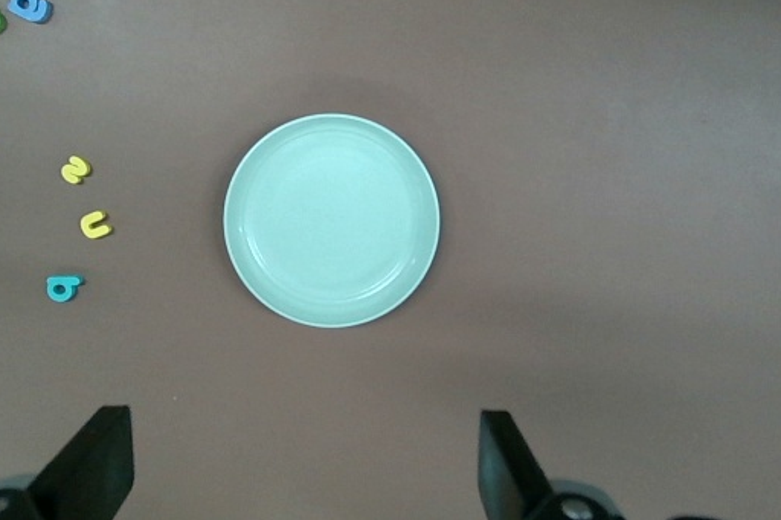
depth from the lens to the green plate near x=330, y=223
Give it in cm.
56.3 centimetres.

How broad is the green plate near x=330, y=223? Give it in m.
Close to 0.199 metres.

